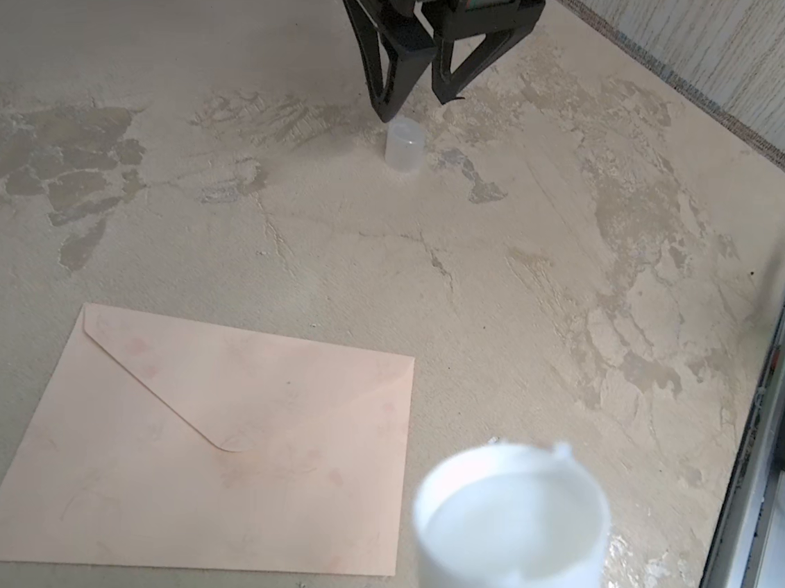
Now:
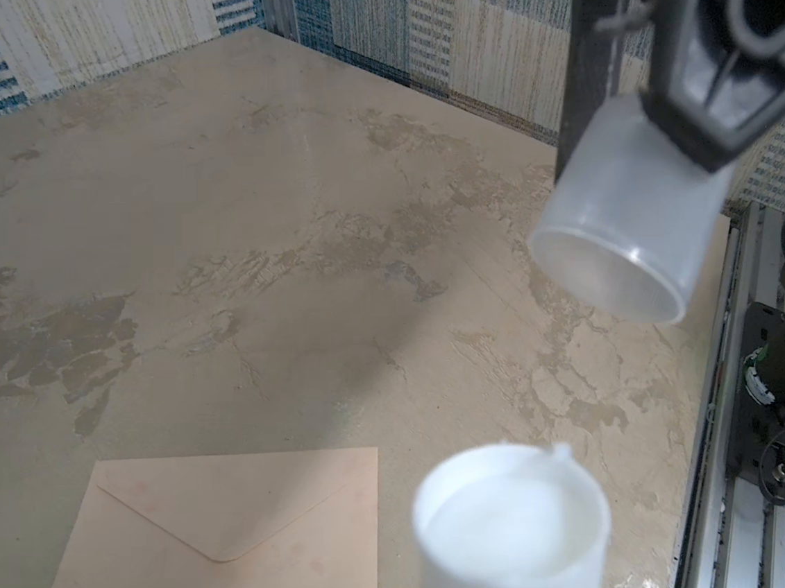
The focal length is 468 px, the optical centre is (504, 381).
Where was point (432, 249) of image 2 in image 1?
[494, 145]
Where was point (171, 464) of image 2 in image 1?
[175, 325]
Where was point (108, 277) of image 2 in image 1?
[113, 82]
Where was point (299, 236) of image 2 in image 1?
[346, 91]
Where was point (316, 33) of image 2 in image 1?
out of view
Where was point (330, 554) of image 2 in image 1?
[351, 466]
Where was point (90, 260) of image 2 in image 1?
[92, 56]
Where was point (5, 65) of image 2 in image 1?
out of view
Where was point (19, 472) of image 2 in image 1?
out of view
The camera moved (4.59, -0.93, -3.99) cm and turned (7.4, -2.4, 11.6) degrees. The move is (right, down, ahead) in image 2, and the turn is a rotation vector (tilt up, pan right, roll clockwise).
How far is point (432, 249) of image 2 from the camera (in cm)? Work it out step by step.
Match in image 1: (494, 145)
Lens distortion: small, but non-square pixels can throw off triangulation
Depth by eye ≈ 44.6 cm
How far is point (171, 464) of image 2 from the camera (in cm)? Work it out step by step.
Match in image 1: (175, 325)
Lens distortion: small
Corrected for the turn = (175, 325) rotated by (-7.4, 2.4, -11.6) degrees = (204, 449)
Shift in x = 204 - 171 = 33 px
Pixels from centre = 204 - 504 = -300 px
Depth = (focal length · move right - pixels from centre · move ahead) / shift = (468 · 4.59 - (-300) · (-3.99)) / 33 = (2148.12 - 1197) / 33 = 951.12 / 33 = 28.8 cm
